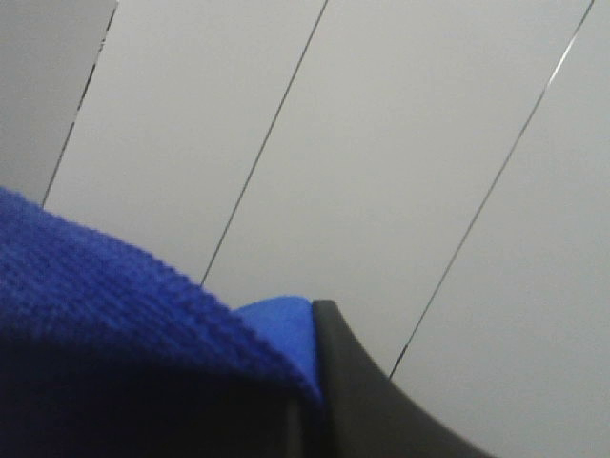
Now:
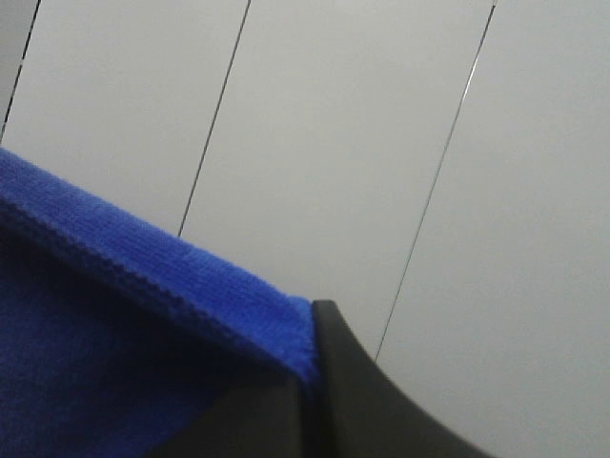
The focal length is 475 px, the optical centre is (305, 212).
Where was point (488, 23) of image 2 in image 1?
[581, 14]
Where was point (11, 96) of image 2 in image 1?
[100, 39]
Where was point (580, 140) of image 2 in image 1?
out of view
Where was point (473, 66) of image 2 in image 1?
[558, 57]
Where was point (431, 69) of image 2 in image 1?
[514, 55]
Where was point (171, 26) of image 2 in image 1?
out of view
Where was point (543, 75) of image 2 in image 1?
out of view
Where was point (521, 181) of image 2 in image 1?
[589, 181]
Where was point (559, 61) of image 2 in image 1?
out of view
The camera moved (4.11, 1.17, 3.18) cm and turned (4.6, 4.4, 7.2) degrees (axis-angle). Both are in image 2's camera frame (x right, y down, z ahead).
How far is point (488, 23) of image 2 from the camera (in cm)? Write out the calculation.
In image 1: (581, 14)
Lens distortion: small
With the camera's turn undone = (581, 14) rotated by (-4.6, -4.4, -7.2) degrees = (504, 36)
Parallax in x = 504 - 488 = 16 px
Pixels from centre = 504 - 305 = 199 px
Depth = (focal length * move right - pixels from centre * move ahead) / parallax = (475 * 4.11 - 199 * 3.18) / 16 = (1952.25 - 632.82) / 16 = 1319.43 / 16 = 82.5 cm
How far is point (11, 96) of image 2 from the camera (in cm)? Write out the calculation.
In image 1: (100, 39)
Lens distortion: small
With the camera's turn undone = (100, 39) rotated by (-4.6, -4.4, -7.2) degrees = (42, 105)
Parallax in x = 42 - 11 = 31 px
Pixels from centre = 42 - 305 = -263 px
Depth = (focal length * move right - pixels from centre * move ahead) / parallax = (475 * 4.11 - (-263) * 3.18) / 31 = (1952.25 - (-836.34)) / 31 = 2788.59 / 31 = 90.0 cm
